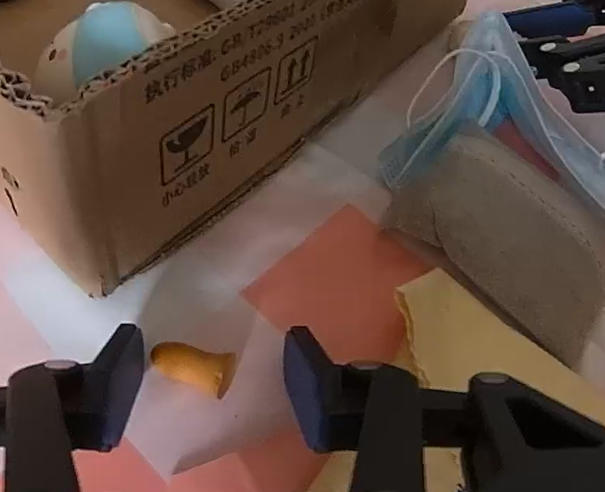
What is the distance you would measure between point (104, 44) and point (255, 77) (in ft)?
0.150

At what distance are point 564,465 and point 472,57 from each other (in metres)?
0.178

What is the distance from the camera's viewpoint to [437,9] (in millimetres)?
257

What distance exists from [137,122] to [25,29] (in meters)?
0.146

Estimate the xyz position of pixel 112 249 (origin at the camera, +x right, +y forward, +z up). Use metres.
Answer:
(-0.052, 0.154, -0.001)

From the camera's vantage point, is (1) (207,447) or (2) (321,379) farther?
(1) (207,447)

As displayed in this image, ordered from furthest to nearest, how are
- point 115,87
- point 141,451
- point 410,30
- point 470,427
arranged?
1. point 410,30
2. point 141,451
3. point 115,87
4. point 470,427

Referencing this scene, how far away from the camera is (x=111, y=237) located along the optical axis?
0.151m

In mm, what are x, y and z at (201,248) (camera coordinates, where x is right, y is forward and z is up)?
(-33, 190, -1)

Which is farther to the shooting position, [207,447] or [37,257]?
[37,257]

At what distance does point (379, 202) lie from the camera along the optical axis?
213 millimetres

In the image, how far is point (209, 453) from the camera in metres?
0.151

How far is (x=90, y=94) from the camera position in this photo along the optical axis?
113 mm

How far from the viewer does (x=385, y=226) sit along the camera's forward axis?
0.670 ft

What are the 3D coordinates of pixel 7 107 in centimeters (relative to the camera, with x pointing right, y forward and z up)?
(-6.5, 11.4, 3.0)

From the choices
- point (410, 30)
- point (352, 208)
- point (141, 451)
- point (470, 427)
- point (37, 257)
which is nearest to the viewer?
point (470, 427)

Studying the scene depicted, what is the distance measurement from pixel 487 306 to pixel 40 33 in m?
0.213

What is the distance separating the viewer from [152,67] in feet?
0.398

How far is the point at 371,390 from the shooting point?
0.314 ft

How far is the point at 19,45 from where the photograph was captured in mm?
220

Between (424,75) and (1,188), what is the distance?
7.60 inches

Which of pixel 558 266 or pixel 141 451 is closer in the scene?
pixel 141 451

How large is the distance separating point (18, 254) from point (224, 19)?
10.4 centimetres
